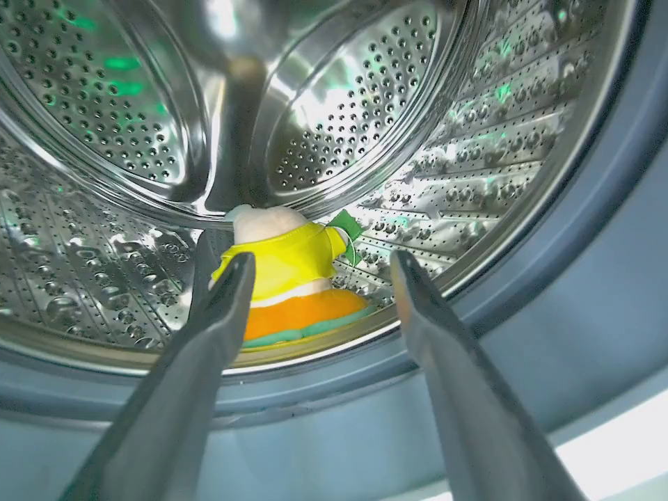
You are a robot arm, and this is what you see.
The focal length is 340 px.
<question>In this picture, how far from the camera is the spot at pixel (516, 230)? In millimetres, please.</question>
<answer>Approx. 182 mm.</answer>
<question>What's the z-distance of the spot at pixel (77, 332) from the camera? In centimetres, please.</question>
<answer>Approx. 18.6 cm.</answer>
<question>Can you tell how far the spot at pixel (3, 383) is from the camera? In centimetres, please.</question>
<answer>Approx. 14.1 cm.</answer>
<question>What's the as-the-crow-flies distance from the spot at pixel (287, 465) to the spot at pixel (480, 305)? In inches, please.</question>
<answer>Approx. 5.2 in.</answer>
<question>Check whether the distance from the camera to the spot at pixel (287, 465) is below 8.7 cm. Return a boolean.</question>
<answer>False</answer>
